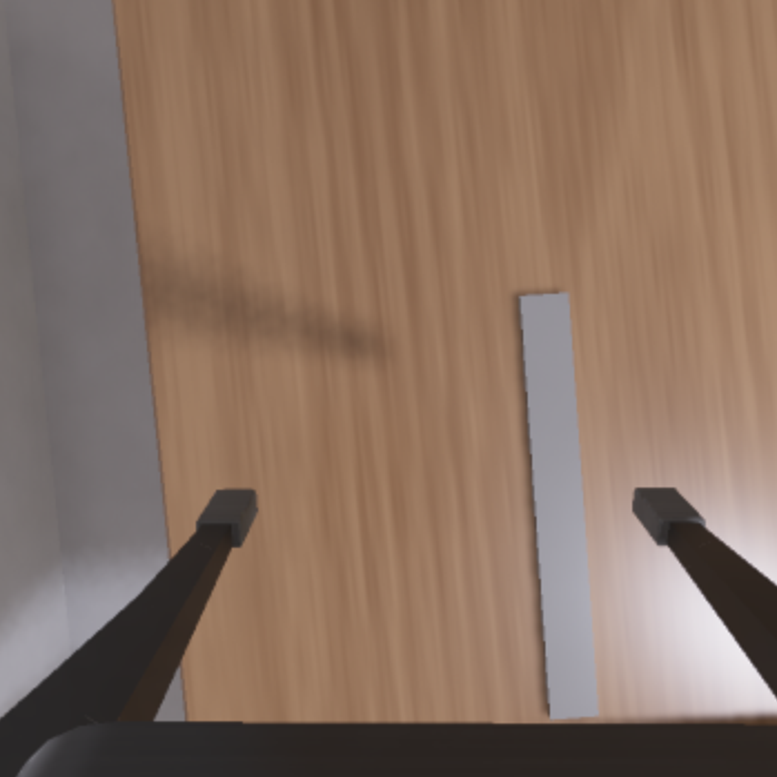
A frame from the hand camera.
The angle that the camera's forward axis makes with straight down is 1 deg.
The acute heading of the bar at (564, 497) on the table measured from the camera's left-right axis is 86 deg.
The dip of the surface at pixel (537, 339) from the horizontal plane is 0 deg.
